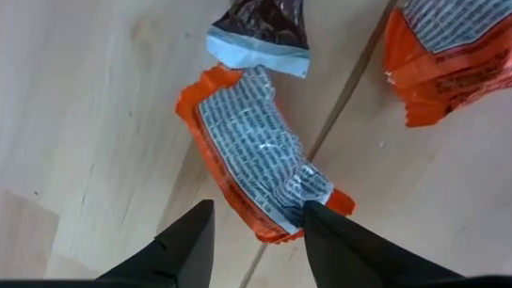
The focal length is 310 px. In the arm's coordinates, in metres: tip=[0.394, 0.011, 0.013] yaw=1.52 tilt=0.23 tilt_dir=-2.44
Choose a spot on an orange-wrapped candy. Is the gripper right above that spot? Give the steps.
Orange-wrapped candy: at (253, 152)
Spot straight below the gripper: (266, 217)
Error right in the image ≈ -0.003 m
Error up in the image ≈ 0.026 m
Image right, in the arm's axes = (cos(yaw), sin(yaw)) = (cos(1.52), sin(1.52)) = (0.051, 0.999)
Image up, in the arm's axes = (-sin(yaw), cos(yaw)) = (-0.999, 0.051)
Move = error right × image right + error up × image up = -0.003 × (0.051, 0.999) + 0.026 × (-0.999, 0.051) = (-0.026, -0.002) m
Goal = tip + move = (0.394, 0.011) + (-0.026, -0.002) = (0.368, 0.009) m
Distance to move = √((-0.026)² + (-0.002)²) = 0.026 m
Lined up (within 0.02 m)? 0.026 ≥ 0.02, so no
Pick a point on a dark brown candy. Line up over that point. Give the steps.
Dark brown candy: at (262, 25)
Spot straight below the gripper: (266, 217)
Error right in the image ≈ -0.002 m
Error up in the image ≈ 0.062 m
Image right, in the arm's axes = (cos(yaw), sin(yaw)) = (cos(1.52), sin(1.52)) = (0.051, 0.999)
Image up, in the arm's axes = (-sin(yaw), cos(yaw)) = (-0.999, 0.051)
Move = error right × image right + error up × image up = -0.002 × (0.051, 0.999) + 0.062 × (-0.999, 0.051) = (-0.062, 0.001) m
Goal = tip + move = (0.394, 0.011) + (-0.062, 0.001) = (0.332, 0.012) m
Distance to move = √((-0.062)² + 0.001²) = 0.062 m
Lined up before the move (within 0.02 m)? 0.062 ≥ 0.02, so no
